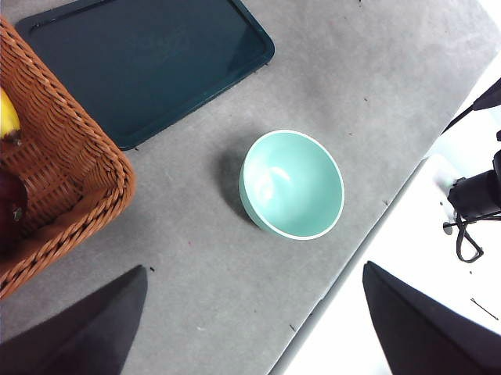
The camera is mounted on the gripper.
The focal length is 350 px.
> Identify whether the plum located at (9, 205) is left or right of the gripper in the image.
My answer: left.
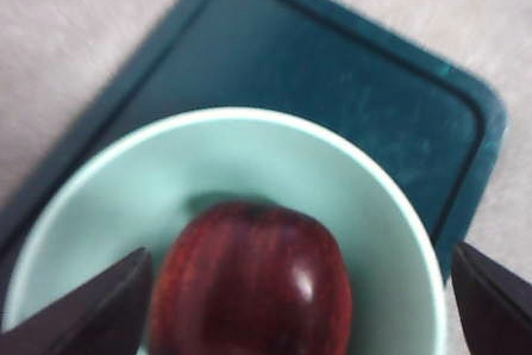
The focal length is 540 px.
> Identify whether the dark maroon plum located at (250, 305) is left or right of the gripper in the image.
My answer: left.
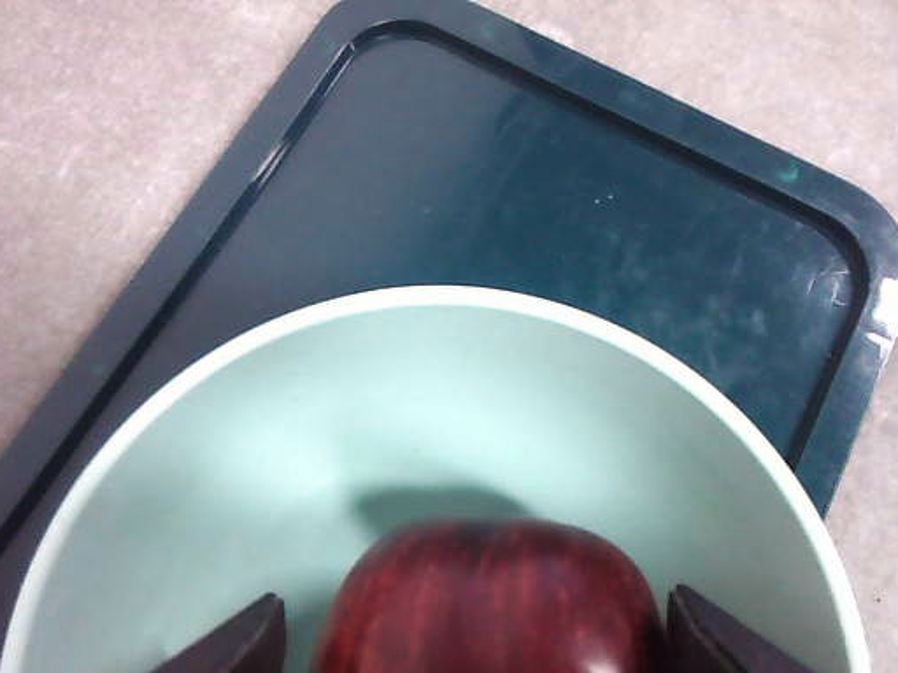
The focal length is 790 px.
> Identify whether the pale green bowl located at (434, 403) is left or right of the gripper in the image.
My answer: left.
